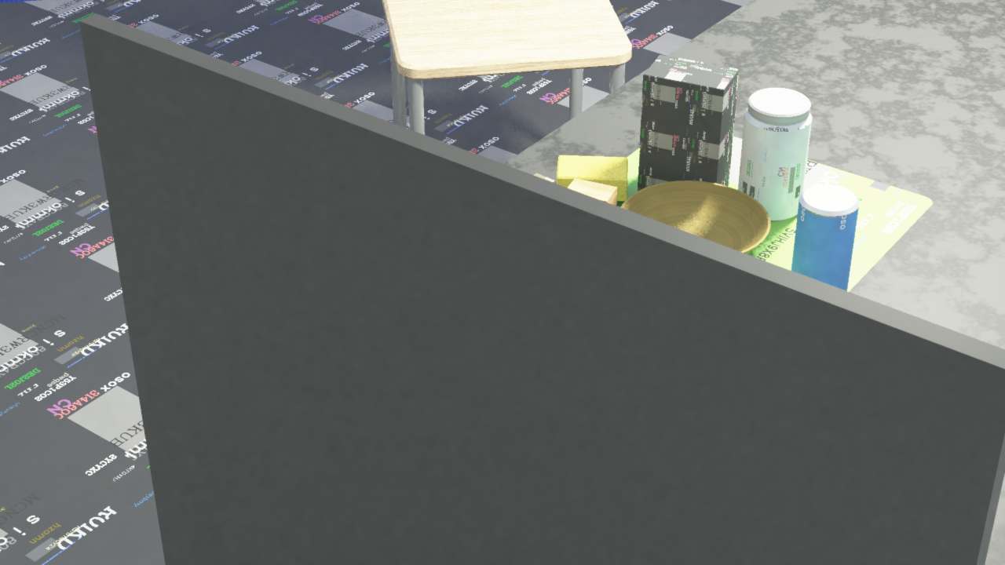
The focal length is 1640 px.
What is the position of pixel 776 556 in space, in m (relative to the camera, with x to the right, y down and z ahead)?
(0.208, 0.209, 1.246)

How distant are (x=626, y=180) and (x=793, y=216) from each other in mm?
209

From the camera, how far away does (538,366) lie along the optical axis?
1314 millimetres

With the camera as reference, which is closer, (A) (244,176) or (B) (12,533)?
(A) (244,176)

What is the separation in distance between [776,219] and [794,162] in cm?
7.8

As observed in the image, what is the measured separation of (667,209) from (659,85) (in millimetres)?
152

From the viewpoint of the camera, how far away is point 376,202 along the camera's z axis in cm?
134.4

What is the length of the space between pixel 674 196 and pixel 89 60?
78.6cm

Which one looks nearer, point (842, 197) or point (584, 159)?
point (842, 197)

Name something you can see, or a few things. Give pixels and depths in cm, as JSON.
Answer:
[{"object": "box", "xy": [686, 122], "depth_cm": 198.6}, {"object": "can", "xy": [825, 234], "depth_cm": 180.4}]

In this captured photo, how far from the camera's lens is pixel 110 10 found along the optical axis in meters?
4.29

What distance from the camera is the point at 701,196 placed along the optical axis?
2012mm

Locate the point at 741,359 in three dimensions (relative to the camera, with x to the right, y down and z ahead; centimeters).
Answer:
(17.2, 5.5, 117.6)

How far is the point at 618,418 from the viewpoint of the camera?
4.212ft

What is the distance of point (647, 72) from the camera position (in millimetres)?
1981

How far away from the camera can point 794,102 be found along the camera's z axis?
1.95m

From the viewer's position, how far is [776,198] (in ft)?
6.50

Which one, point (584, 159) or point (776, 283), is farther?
point (584, 159)
